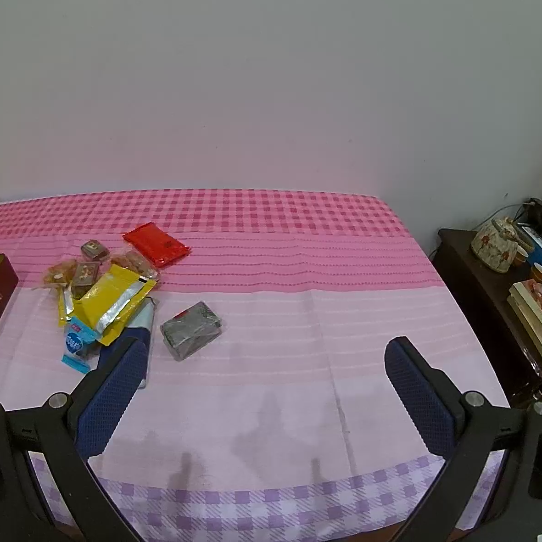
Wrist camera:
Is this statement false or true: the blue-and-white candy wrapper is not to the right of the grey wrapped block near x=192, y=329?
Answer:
true
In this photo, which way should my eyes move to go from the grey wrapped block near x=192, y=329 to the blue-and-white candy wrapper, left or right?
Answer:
left
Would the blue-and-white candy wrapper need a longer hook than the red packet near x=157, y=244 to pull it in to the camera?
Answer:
no
